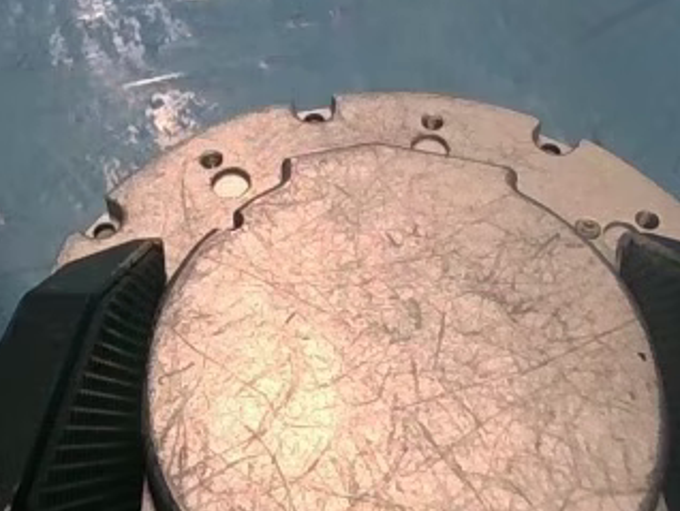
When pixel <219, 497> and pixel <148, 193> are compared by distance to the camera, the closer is pixel <219, 497>.
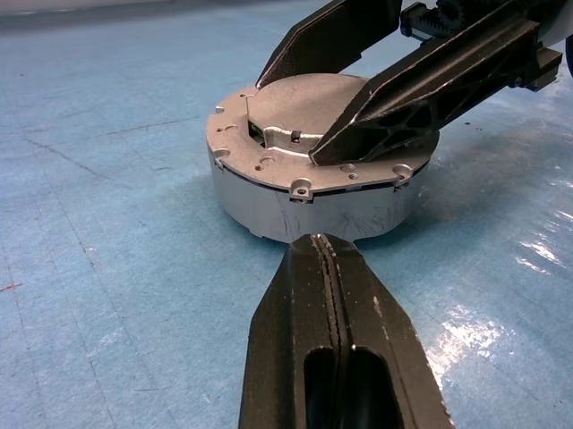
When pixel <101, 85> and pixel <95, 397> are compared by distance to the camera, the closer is pixel <95, 397>.
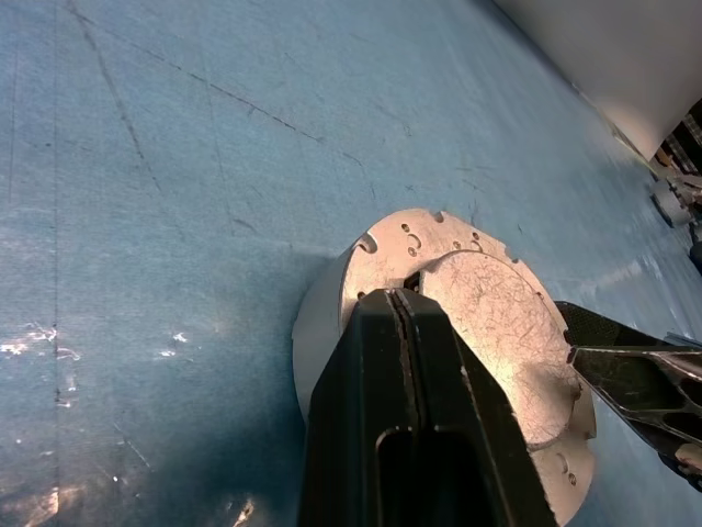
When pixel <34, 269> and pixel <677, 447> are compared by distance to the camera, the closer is pixel <34, 269>.
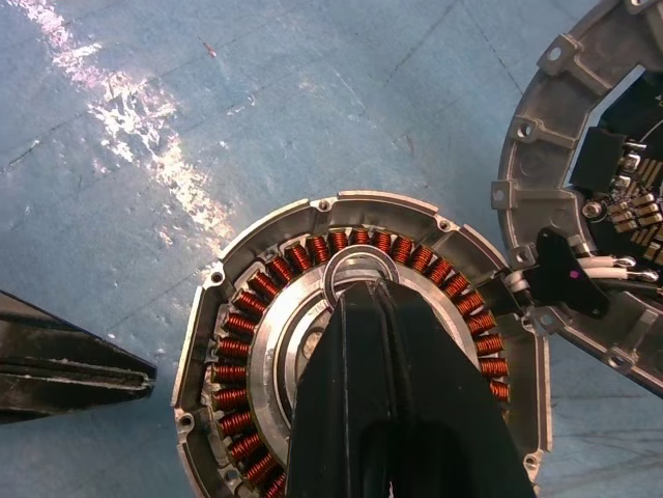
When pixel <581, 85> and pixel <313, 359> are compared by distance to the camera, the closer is pixel <313, 359>.
